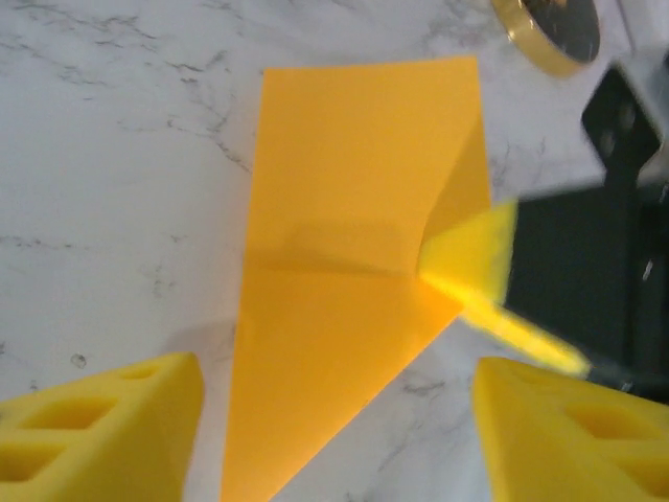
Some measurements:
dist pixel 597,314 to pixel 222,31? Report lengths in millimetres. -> roughly 200mm
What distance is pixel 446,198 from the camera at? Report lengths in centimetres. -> The depth is 16.1cm.
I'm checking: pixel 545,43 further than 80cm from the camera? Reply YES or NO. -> NO
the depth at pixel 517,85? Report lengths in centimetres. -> It's roughly 33.9cm from the lens.
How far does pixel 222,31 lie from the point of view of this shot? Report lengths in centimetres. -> 20.1cm, roughly.
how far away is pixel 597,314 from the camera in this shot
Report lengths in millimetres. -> The camera is 111mm from pixel 597,314.
